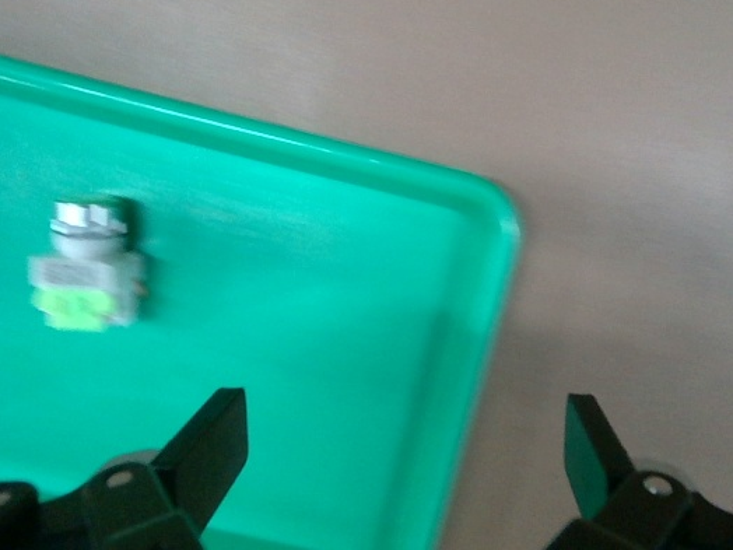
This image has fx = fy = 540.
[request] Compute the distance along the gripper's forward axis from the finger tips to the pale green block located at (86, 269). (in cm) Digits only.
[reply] 9.3
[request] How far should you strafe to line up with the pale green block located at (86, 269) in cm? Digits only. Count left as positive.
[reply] 15.8
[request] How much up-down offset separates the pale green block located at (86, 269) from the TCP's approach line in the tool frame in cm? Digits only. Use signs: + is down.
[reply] -3.1
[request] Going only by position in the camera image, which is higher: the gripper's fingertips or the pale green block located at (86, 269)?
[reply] the pale green block located at (86, 269)
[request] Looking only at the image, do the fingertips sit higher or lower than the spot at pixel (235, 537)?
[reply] higher
